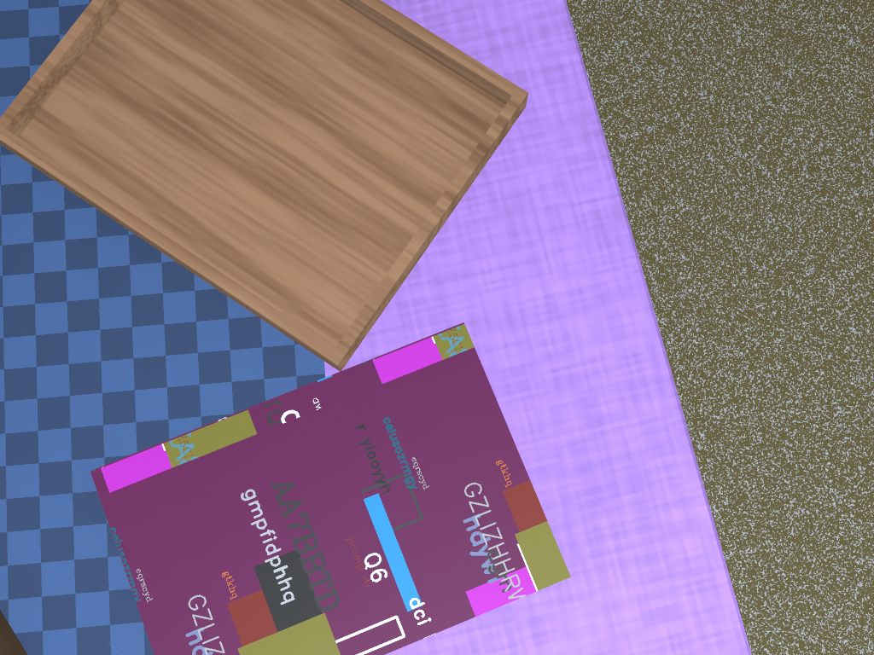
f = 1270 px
Behind the book at pixel (335,514), at a greater camera distance, sits point (657,156), by 92 cm.
The estimated depth of point (661,318) from the camera is 151 cm.
By my estimate, point (247,87) is 68 cm from the camera.
The actual distance between point (247,87) and point (286,507) is close to 23 cm.
The book at pixel (335,514) and point (131,470) are 10 cm apart.
